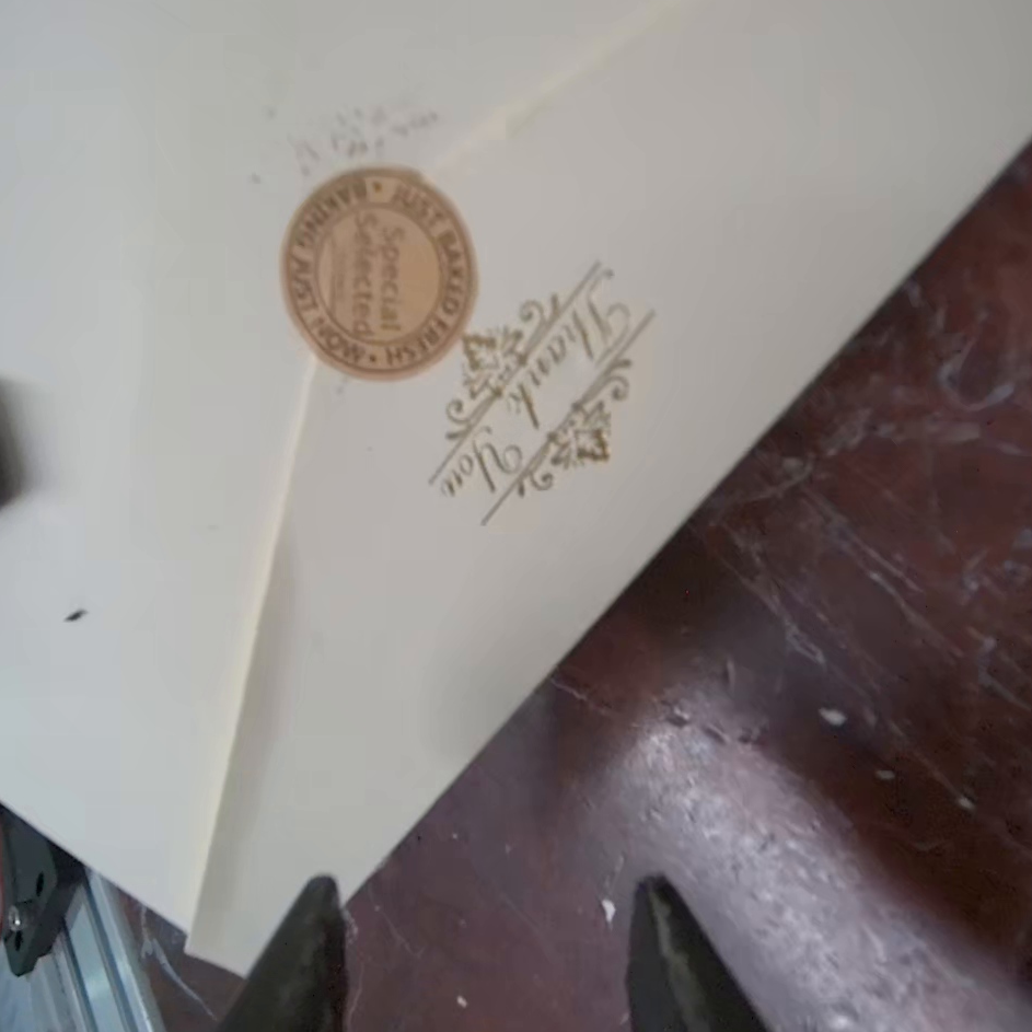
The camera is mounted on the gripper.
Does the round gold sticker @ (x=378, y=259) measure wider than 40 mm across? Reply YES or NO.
NO
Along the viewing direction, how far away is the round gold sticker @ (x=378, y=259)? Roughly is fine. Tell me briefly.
Its depth is about 93 mm.
